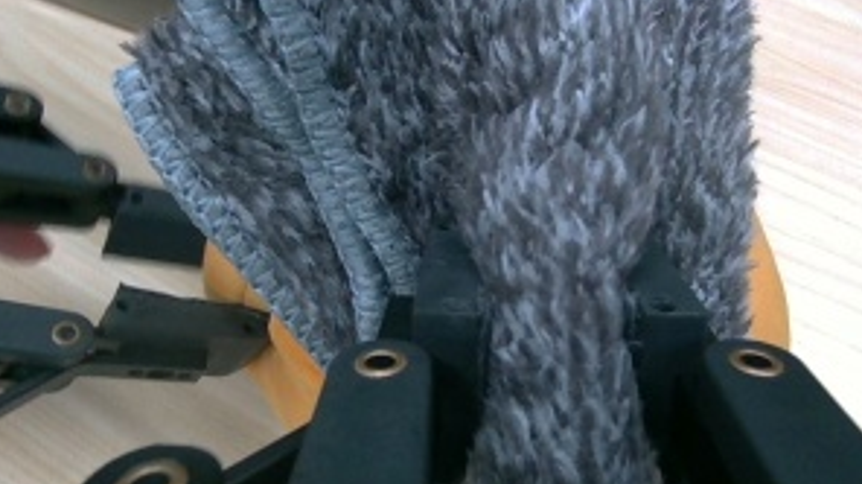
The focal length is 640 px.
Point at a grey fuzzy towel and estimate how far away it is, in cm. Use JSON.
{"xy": [449, 53], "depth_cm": 9.0}
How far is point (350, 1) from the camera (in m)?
0.094
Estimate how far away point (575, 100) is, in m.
0.081
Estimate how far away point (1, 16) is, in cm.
27.9
